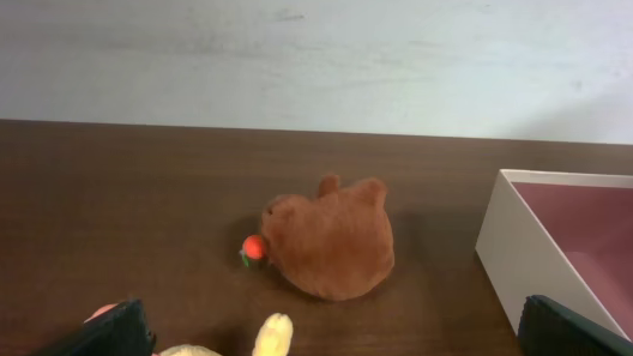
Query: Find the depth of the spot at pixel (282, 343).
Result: 8.9 in
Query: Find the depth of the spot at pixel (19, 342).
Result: 11.2 in
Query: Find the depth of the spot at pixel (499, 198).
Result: 13.2 in
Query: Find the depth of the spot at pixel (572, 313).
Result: 3.0 in
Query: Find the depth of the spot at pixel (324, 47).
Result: 22.3 in
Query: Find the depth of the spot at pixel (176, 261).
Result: 14.1 in
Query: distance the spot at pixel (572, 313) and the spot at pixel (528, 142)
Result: 24.7 in
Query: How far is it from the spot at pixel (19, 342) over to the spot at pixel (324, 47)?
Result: 18.5 in
